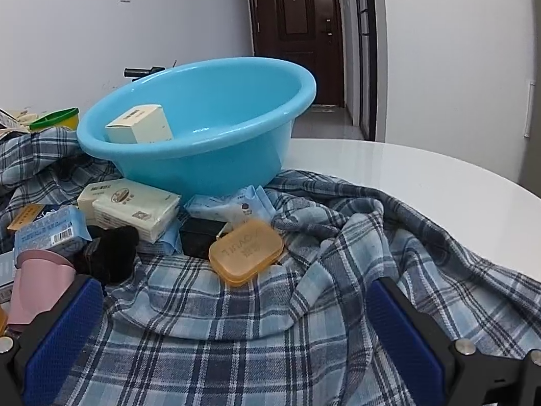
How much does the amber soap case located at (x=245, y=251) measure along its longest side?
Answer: 6.4 cm
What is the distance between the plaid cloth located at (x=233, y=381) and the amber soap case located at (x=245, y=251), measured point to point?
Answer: 11.0 cm
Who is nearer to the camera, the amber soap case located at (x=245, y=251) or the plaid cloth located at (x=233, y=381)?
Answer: the plaid cloth
